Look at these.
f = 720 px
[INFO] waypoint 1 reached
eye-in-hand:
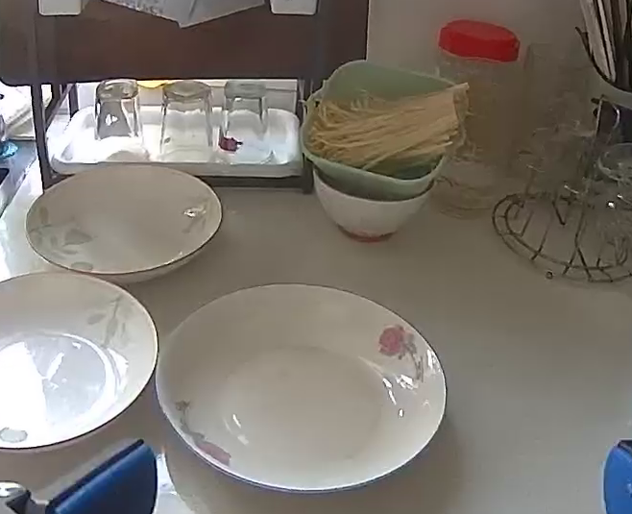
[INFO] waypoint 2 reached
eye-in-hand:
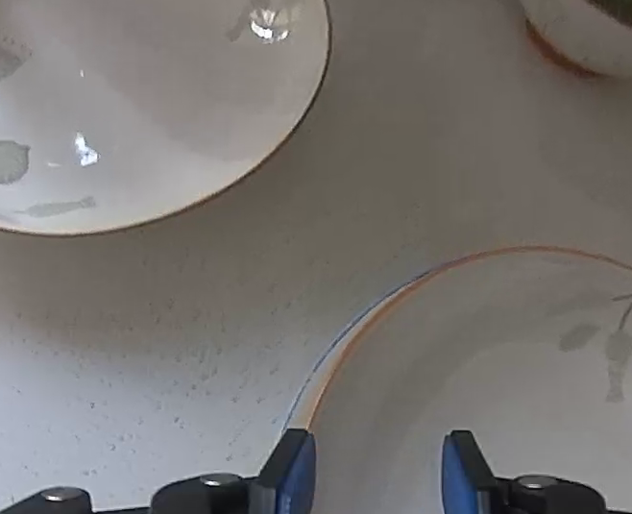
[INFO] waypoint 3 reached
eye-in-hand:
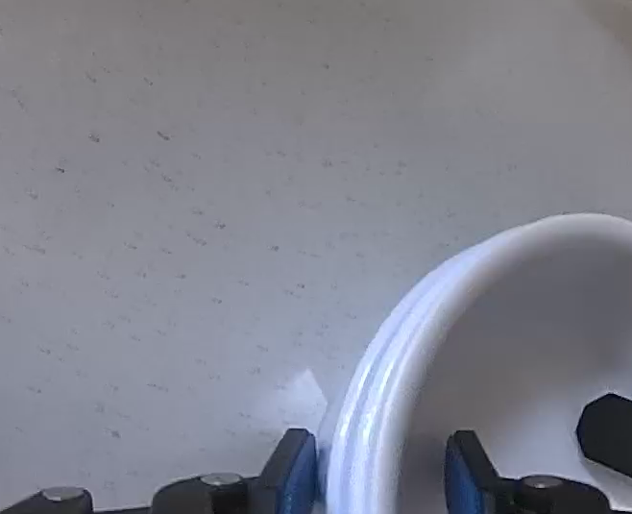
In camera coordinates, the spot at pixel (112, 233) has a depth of 17.4 centimetres.
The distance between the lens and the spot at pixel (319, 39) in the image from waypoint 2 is 27.4 centimetres.
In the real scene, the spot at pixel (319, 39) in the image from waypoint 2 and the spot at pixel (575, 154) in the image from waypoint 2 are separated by 13.3 centimetres, point to point.
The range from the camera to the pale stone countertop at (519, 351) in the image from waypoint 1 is 59.7 centimetres.
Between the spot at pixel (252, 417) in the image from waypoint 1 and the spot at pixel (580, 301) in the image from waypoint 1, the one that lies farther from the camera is the spot at pixel (580, 301) in the image from waypoint 1.
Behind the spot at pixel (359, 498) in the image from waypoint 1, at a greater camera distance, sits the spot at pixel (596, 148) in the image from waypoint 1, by 23.2 centimetres.
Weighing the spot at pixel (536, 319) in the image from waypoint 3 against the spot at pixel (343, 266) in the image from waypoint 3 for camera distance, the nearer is the spot at pixel (536, 319) in the image from waypoint 3.
